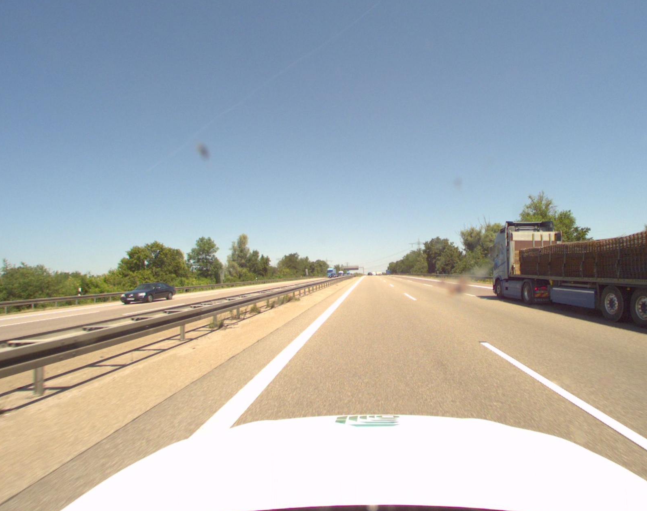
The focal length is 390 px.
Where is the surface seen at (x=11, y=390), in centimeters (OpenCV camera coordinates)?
(-428, 185, 586)

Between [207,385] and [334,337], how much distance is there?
4019 millimetres

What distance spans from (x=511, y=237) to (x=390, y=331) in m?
11.9

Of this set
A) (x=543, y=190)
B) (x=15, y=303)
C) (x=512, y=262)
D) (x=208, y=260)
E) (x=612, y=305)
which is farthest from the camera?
(x=208, y=260)

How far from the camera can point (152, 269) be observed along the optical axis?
52913mm

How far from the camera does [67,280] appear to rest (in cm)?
3714

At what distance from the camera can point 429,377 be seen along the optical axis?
208 inches

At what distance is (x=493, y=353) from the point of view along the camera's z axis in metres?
6.77

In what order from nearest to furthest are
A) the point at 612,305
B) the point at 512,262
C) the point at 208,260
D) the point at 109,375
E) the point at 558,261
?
the point at 109,375
the point at 612,305
the point at 558,261
the point at 512,262
the point at 208,260

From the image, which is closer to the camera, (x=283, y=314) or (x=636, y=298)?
(x=636, y=298)

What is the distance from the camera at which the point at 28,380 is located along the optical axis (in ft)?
20.9

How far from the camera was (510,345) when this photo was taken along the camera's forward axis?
285 inches

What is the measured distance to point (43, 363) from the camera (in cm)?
520

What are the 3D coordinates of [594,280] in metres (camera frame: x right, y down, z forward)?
(8.34, 0.77, 11.29)

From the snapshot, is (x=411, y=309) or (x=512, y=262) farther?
(x=512, y=262)

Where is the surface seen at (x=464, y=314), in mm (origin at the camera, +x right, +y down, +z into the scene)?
(4747, 1971, 12678)

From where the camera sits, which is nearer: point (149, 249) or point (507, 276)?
point (507, 276)

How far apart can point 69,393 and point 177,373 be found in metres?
1.32

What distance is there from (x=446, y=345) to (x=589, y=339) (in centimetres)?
321

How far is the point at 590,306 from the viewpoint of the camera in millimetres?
11432

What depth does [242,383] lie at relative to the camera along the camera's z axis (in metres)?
5.42

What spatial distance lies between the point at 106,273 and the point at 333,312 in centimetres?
4060

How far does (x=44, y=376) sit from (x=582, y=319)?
41.2 ft
